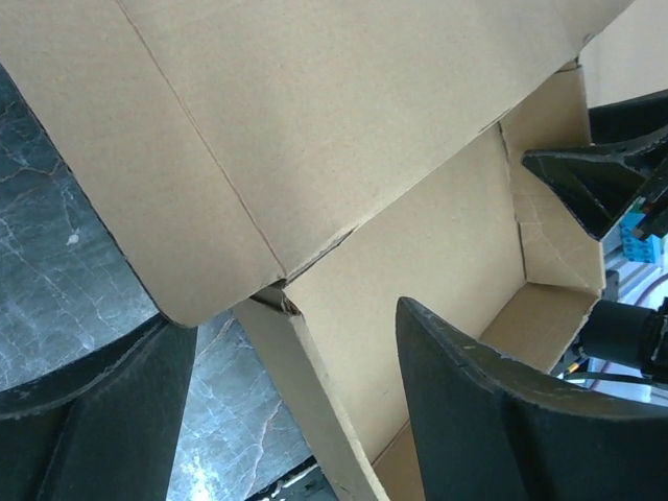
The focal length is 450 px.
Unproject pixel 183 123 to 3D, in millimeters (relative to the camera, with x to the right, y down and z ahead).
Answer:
(-45, -38, 132)

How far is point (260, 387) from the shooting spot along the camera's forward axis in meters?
0.237

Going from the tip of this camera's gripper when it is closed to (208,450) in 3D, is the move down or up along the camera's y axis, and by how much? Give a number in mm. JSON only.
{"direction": "down", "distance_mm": 81}

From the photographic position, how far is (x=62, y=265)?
0.165 metres

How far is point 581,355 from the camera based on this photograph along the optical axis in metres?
0.489

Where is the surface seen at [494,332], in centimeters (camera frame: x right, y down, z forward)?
(12.9, 6.7, 37.7)

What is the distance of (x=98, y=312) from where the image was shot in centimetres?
17.6

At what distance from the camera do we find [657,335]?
0.435 m

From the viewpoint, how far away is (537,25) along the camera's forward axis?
266 millimetres

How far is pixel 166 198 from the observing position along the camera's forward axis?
126 millimetres

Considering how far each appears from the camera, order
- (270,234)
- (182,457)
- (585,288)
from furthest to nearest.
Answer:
(585,288) > (182,457) > (270,234)

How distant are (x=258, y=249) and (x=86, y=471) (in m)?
0.087

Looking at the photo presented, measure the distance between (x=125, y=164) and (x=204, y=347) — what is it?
0.117 metres

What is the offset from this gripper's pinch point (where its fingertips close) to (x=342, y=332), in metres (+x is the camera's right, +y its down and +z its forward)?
(0.018, 0.030, 0.122)

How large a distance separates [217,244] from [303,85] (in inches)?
2.76

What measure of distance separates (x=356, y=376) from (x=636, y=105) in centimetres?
25.6

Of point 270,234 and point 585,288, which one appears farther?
point 585,288

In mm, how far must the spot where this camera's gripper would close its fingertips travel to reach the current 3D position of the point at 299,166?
51

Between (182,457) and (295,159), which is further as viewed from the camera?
(182,457)

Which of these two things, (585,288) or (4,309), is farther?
(585,288)

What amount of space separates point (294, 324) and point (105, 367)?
8.5cm

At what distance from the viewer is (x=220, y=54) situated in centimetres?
14.2

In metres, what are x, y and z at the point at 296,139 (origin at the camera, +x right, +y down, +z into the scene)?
(-0.014, -0.040, 0.162)

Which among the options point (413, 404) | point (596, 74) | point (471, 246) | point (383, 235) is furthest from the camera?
point (596, 74)

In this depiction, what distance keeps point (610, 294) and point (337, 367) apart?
1.414ft

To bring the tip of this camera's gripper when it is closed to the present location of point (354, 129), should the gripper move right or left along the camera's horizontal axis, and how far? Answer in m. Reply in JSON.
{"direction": "right", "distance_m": 0.021}

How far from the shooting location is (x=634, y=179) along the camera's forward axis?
27.9 cm
